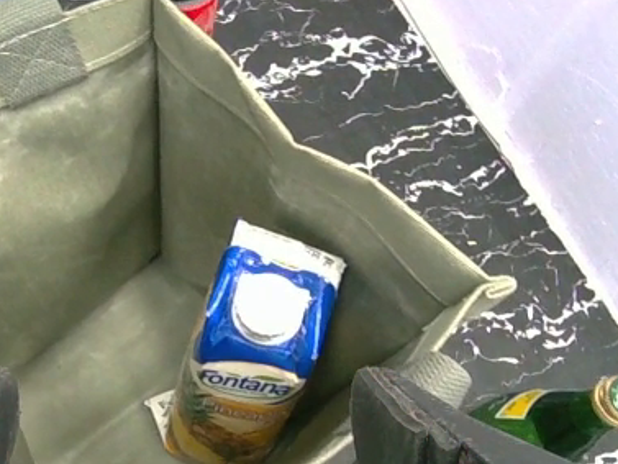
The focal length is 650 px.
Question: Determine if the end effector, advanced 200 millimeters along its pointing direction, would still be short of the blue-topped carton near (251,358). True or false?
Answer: False.

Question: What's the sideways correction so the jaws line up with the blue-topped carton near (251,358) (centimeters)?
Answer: Maybe 2.4 centimeters right.

